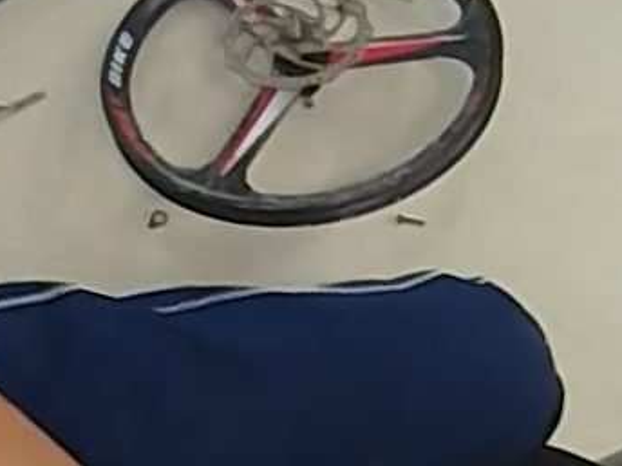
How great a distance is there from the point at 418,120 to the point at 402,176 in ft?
0.73

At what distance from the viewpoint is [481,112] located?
3.538 ft

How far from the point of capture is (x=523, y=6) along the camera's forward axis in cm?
127.7

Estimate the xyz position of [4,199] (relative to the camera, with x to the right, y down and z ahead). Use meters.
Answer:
(-0.317, -0.034, 1.143)

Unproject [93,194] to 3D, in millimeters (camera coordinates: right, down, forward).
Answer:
(-225, -40, 1140)

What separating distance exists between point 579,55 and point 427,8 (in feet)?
0.60

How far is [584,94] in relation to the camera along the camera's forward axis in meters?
1.23

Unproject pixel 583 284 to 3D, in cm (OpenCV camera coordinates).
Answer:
(28.2, 5.3, 112.2)

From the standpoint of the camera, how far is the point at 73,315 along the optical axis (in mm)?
534

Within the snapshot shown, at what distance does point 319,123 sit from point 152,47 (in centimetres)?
21.0

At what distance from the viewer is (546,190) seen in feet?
3.80

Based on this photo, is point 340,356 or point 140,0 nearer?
point 340,356

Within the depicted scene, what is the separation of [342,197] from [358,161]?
0.22 meters

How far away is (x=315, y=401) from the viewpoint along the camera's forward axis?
0.54 m

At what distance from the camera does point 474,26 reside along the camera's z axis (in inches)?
45.14

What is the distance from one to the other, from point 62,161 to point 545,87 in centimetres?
53.8

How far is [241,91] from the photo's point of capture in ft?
4.01

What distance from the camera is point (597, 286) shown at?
1118 mm

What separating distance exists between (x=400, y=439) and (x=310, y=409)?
0.05 m

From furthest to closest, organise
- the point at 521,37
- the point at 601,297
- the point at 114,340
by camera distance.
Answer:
the point at 521,37, the point at 601,297, the point at 114,340

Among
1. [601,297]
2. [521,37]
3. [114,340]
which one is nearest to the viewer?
[114,340]
